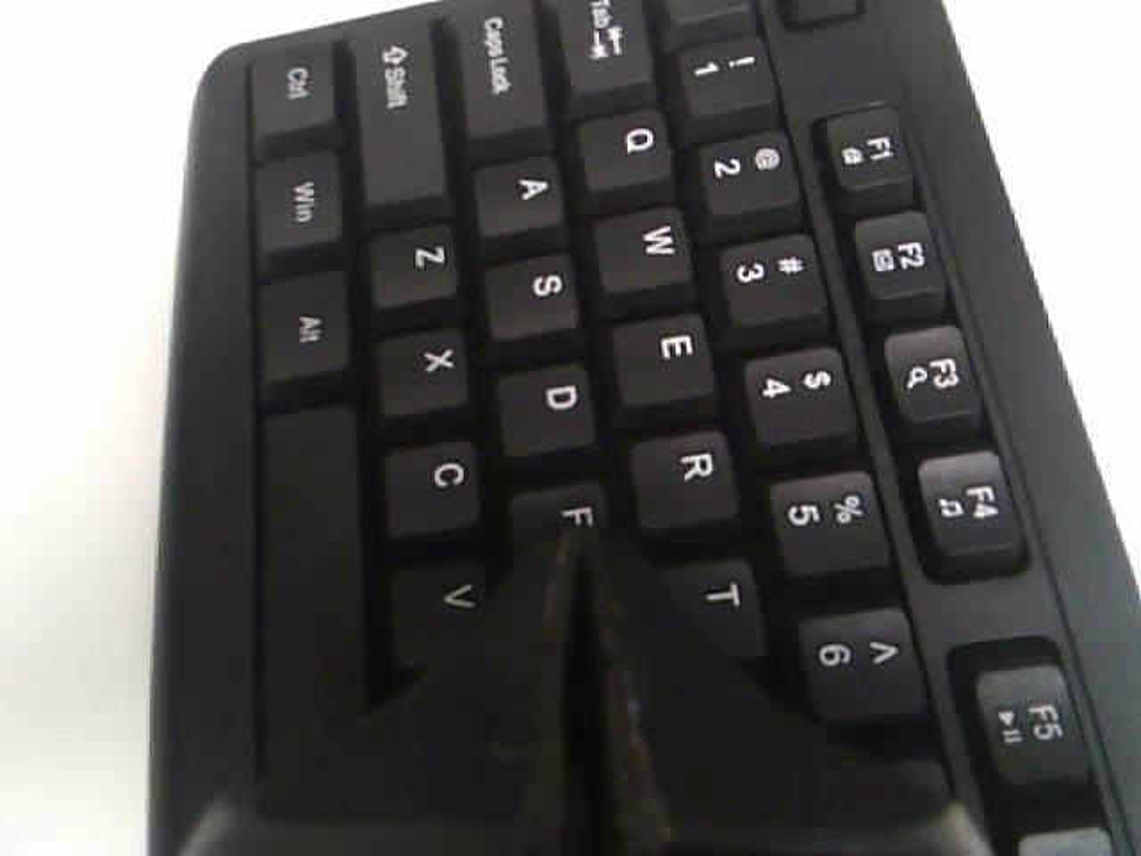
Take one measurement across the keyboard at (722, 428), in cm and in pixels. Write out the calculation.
Actual span ≈ 14.3 cm
Endpoints: (168, 428), (1081, 428)
Span in the image = 1081 - 168 = 913 px
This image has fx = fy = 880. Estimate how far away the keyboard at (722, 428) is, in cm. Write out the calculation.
Depth = focal length × actual span / span in the image = 880 × 14.3 / 913 = 13.8 cm
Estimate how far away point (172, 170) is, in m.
0.18
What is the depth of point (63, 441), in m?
0.17
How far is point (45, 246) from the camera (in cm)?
17.9
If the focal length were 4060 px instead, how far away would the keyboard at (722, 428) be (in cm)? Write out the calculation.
Depth = focal length × actual span / span in the image = 4060 × 14.3 / 913 = 63.6 cm
